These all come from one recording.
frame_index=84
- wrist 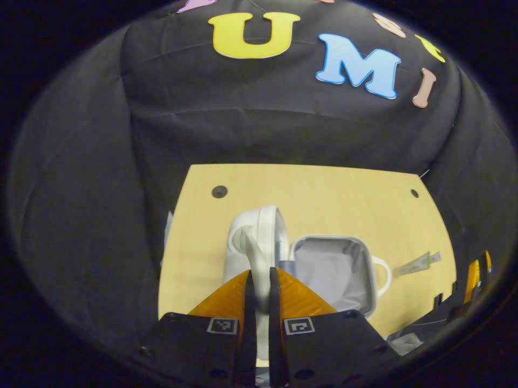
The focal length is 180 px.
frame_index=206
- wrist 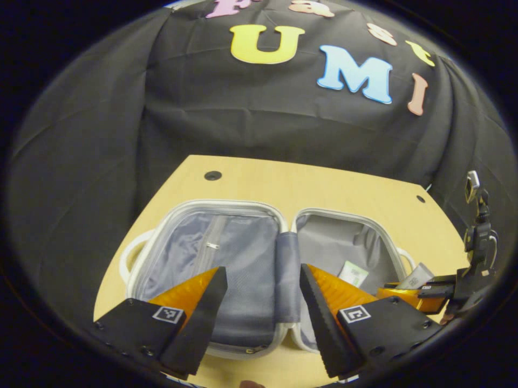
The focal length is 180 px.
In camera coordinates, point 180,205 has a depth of 331 mm.
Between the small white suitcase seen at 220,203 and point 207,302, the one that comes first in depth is point 207,302.
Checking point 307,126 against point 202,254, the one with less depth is point 202,254.
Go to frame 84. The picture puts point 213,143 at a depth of 841 mm.
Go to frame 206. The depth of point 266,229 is 319 mm.
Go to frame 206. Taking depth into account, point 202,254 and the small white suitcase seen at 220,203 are 122 mm apart.
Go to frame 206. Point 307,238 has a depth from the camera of 361 mm.
